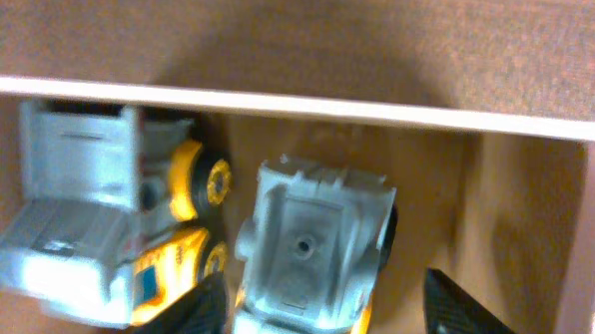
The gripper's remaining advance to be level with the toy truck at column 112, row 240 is 0.8 inches.
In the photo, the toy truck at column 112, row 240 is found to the left of the gripper.
